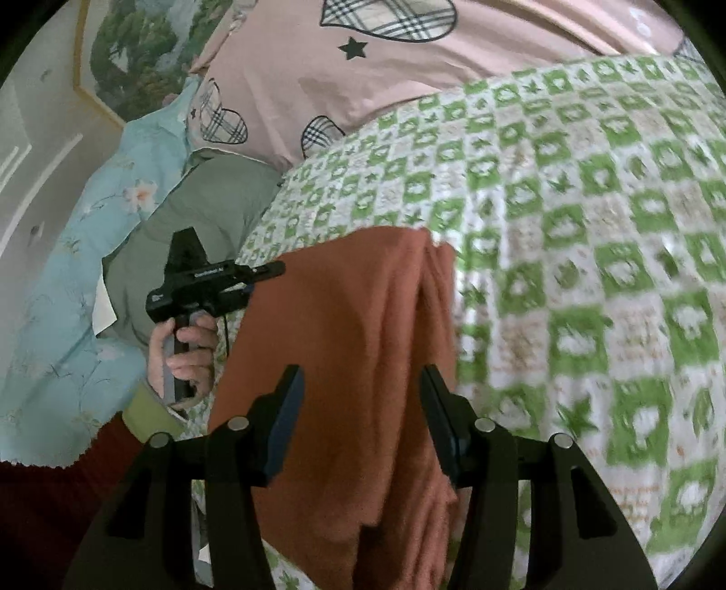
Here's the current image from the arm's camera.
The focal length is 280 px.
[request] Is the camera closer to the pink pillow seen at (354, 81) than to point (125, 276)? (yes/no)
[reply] yes
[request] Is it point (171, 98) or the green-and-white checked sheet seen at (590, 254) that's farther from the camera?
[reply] point (171, 98)
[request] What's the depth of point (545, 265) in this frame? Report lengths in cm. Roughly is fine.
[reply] 17 cm
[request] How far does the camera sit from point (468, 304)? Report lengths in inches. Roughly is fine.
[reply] 8 in
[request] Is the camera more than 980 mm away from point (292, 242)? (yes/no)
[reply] no
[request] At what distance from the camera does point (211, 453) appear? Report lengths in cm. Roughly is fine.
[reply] 6 cm
